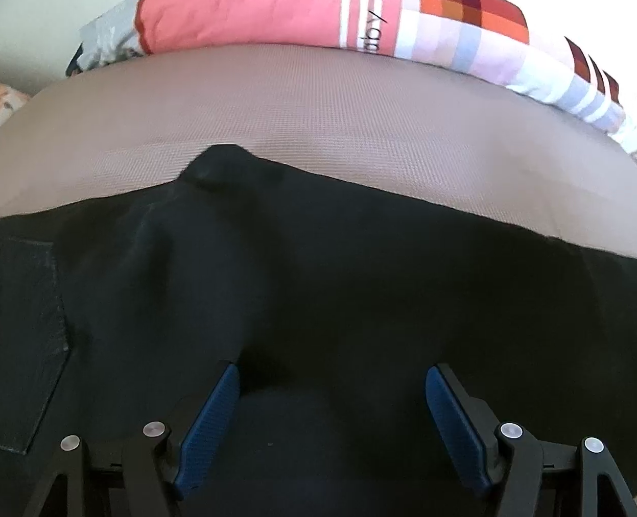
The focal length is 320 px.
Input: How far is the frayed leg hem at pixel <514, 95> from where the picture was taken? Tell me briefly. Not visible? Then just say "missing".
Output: missing
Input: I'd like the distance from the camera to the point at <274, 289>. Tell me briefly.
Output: Close to 0.140 meters.
